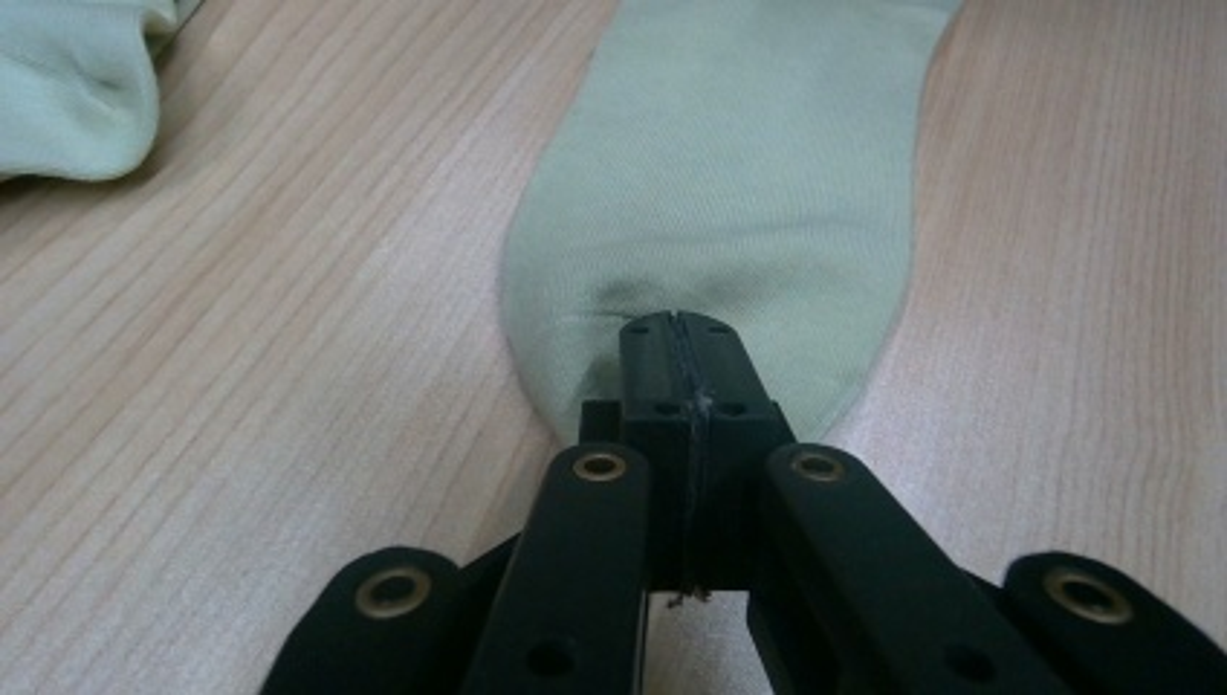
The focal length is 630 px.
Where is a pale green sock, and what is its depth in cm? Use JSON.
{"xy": [719, 201], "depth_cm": 12.9}
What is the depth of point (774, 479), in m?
0.069
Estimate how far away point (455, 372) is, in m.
0.114
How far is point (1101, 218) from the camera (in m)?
0.138
